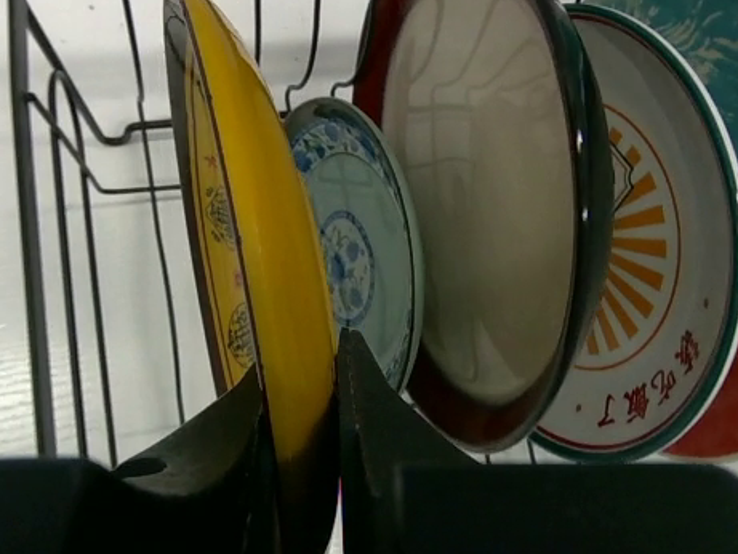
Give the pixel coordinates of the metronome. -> This image doesn't seem to have a metronome in it.
Give a pixel on a small teal-blue plate, and its distance along the optical axis in cm. -> (364, 253), 27.5 cm
Give the pixel coordinates of an amber-yellow plate. -> (247, 244)
I'd like the distance from the camera to the rack at (28, 197). Reply in plain English. -> It's 18.5 cm away.
Locate the dark-red-rimmed cream plate with one point. -> (485, 180)
